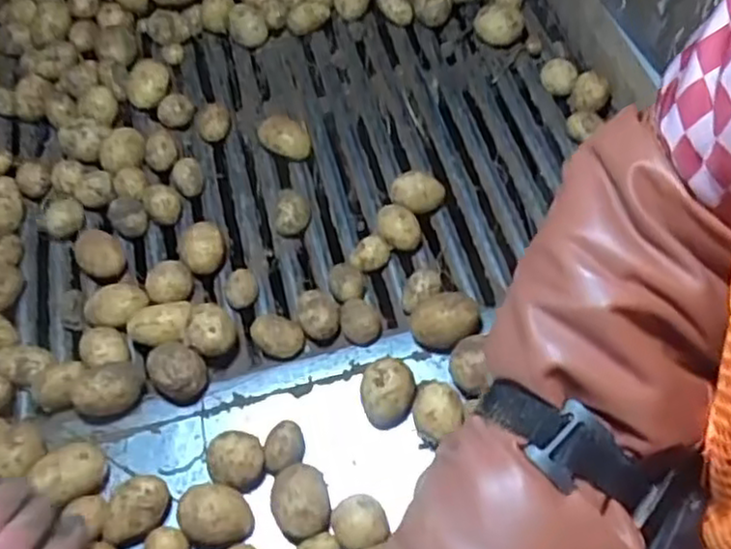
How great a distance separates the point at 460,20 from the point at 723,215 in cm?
62.7

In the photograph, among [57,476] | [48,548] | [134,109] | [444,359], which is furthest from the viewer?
[134,109]

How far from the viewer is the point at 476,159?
2.490 feet

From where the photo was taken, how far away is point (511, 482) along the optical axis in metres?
0.322

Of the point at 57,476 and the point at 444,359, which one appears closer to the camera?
the point at 57,476

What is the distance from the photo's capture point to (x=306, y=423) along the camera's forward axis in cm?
61.0

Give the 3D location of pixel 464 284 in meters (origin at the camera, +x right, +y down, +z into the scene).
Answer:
(0.090, 0.009, 0.637)

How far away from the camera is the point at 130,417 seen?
601 mm

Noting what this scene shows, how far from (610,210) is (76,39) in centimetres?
71.0

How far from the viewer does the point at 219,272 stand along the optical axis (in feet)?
2.189

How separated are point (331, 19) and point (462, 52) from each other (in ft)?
0.535

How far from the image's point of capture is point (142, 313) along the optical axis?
60.9 cm

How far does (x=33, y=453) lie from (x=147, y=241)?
23.0 centimetres

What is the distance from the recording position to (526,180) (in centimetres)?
72.2

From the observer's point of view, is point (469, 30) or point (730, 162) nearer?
point (730, 162)

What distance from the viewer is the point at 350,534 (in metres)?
0.513

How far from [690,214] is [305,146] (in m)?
0.497

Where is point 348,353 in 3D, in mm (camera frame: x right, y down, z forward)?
(-15, 68, 617)

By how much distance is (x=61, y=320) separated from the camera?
25.51 inches

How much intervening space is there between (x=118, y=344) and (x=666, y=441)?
460 mm

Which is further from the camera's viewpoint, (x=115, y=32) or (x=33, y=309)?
(x=115, y=32)

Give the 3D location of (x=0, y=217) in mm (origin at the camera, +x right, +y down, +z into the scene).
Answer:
(-355, -55, 697)

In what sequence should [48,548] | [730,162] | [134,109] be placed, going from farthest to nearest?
[134,109] → [48,548] → [730,162]
